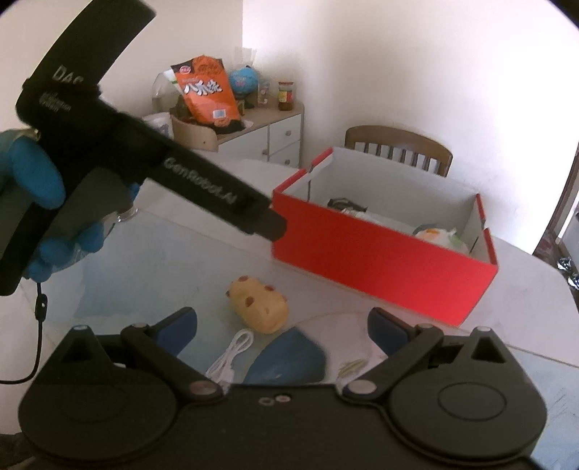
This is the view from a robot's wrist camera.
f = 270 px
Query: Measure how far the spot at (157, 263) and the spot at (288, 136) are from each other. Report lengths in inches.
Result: 35.3 in.
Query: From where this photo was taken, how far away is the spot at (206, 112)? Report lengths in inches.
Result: 28.3 in.
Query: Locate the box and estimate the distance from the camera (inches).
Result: (380, 268), 11.6 in
